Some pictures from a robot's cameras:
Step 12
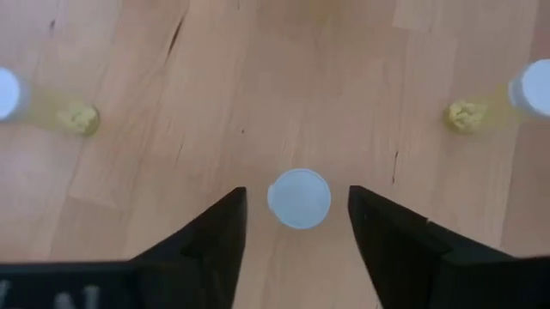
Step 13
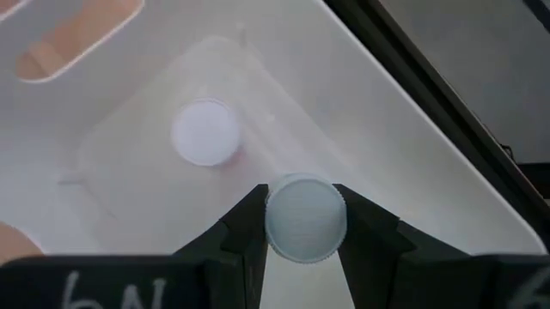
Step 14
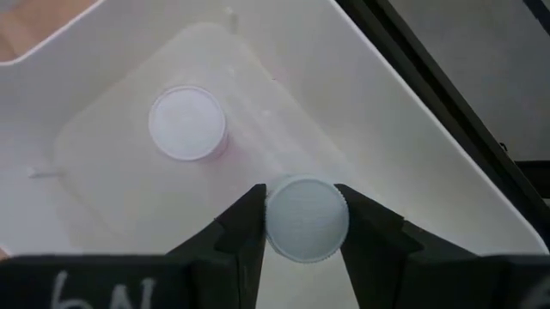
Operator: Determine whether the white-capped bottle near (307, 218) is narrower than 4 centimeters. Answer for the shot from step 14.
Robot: yes
